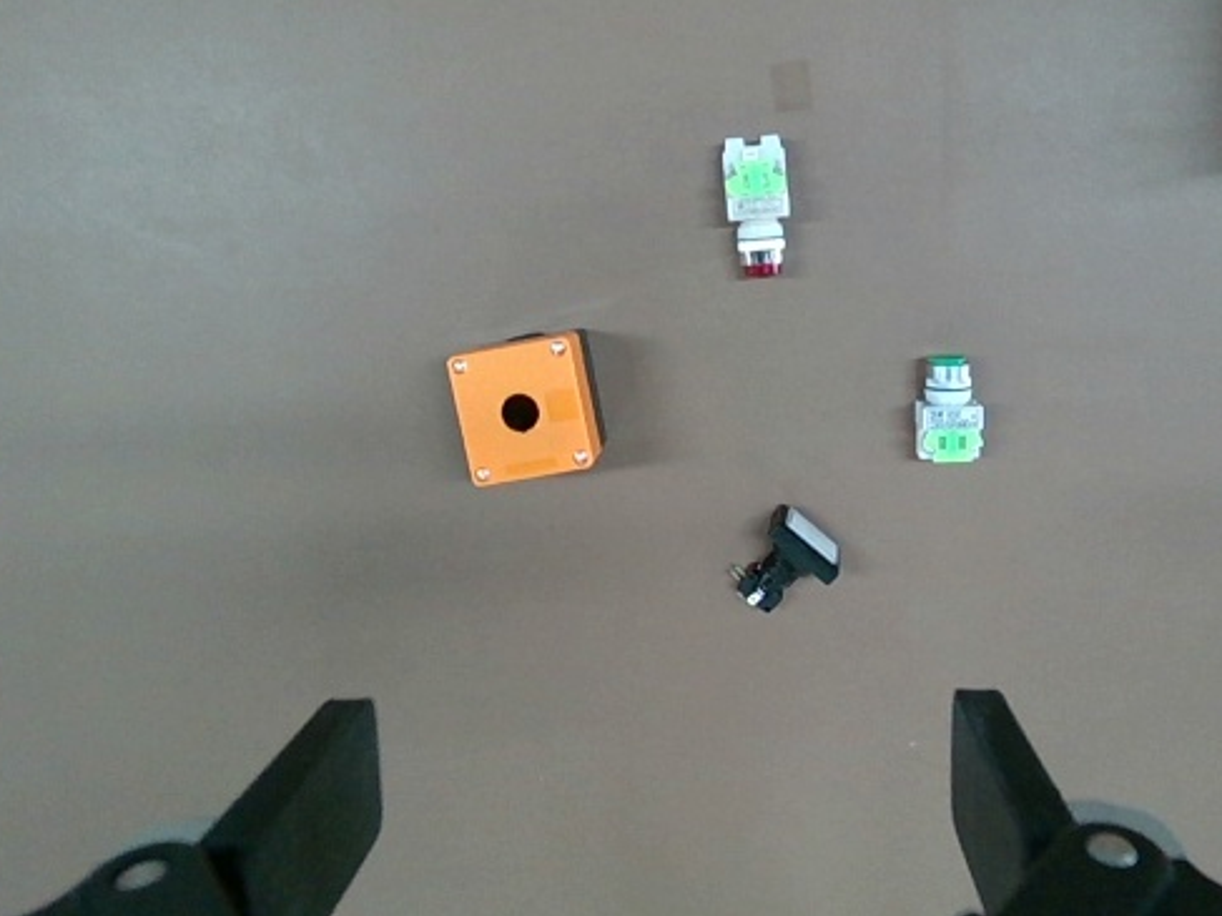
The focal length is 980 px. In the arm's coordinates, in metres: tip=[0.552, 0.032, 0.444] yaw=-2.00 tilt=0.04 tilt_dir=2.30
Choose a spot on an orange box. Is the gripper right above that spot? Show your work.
Orange box: pixel (528, 390)
Going straight down, the gripper lands at: (729, 358)
Error right in the picture ≈ -0.114 m
Error up in the picture ≈ -0.008 m
Picture right, in the arm's axes = (cos(yaw), sin(yaw)) = (cos(-2.00), sin(-2.00)) = (-0.416, -0.909)
Picture up, in the arm's axes = (-sin(yaw), cos(yaw)) = (0.909, -0.416)
Move = error right × picture right + error up × picture up = -0.114 × (-0.416, -0.909) + (-0.008) × (0.909, -0.416) = (0.040, 0.107) m
New position = tip + move = (0.552, 0.032) + (0.040, 0.107) = (0.592, 0.139) m
Length of the move = √(0.040² + 0.107²) = 0.114 m
Lined up (within 0.02 m)? 0.114 ≥ 0.02, so no
